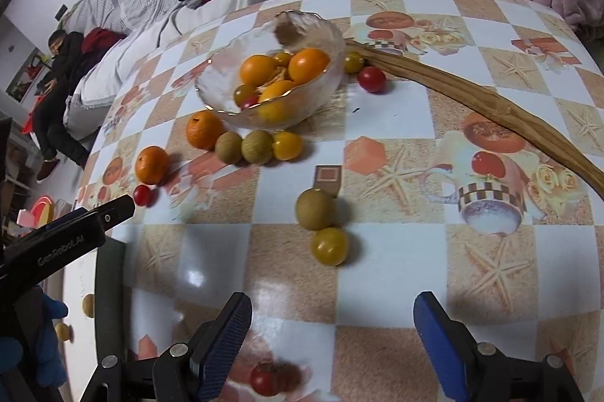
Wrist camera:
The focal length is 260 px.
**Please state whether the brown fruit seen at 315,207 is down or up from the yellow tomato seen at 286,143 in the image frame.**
Down

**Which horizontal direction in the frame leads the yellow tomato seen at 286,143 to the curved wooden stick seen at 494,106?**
Right

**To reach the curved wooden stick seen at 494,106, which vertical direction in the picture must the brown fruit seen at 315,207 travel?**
Up

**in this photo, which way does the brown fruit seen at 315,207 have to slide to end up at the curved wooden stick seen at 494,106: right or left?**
Right

